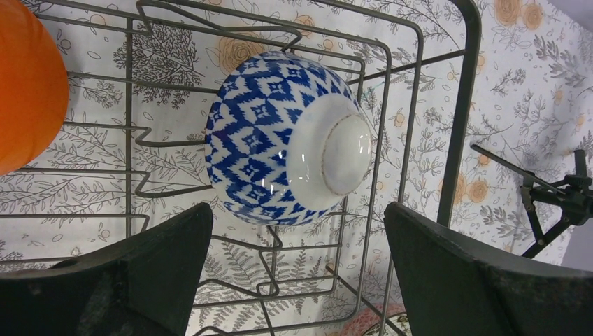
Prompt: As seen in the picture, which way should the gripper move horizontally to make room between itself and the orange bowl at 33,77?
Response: Right.

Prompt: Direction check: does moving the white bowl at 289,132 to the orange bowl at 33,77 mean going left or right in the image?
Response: Left.

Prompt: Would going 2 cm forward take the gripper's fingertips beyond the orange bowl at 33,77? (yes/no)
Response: No.

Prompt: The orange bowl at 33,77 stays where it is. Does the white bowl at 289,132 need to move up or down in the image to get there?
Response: Up.

